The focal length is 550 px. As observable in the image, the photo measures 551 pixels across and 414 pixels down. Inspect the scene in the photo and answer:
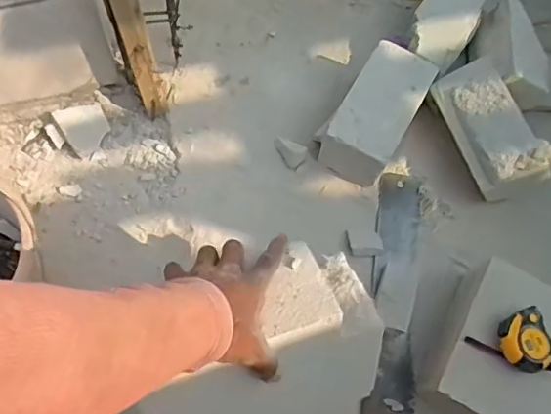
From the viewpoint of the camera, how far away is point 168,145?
2.867 ft

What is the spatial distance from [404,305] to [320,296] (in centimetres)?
27.7

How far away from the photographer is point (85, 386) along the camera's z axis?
1.077 ft

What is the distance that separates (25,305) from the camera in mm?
298

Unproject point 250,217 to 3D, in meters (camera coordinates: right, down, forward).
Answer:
(-0.037, 0.015, 0.824)

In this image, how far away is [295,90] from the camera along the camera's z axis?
0.907 metres

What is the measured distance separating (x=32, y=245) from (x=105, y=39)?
1.036ft

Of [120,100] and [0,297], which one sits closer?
[0,297]

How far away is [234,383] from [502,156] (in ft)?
1.607

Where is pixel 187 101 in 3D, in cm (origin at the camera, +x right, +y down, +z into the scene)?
(-14.3, -17.2, 89.0)

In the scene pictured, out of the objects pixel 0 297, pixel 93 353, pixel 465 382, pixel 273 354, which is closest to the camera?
pixel 0 297

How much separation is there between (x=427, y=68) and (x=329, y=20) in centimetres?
22.0

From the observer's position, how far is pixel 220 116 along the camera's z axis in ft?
2.903

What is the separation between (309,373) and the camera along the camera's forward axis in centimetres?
73.4

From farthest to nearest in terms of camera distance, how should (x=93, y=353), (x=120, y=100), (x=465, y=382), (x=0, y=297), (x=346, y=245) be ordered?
(x=120, y=100) → (x=346, y=245) → (x=465, y=382) → (x=93, y=353) → (x=0, y=297)

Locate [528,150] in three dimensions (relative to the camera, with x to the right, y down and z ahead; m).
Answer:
(0.351, -0.078, 0.764)

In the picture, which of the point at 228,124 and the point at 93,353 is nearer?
the point at 93,353

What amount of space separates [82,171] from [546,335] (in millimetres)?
693

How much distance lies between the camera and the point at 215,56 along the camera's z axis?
92.1cm

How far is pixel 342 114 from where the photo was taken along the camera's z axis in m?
0.802

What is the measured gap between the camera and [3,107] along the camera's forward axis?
845 mm

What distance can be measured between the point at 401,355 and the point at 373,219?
204 millimetres

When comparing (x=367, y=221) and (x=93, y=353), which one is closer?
(x=93, y=353)
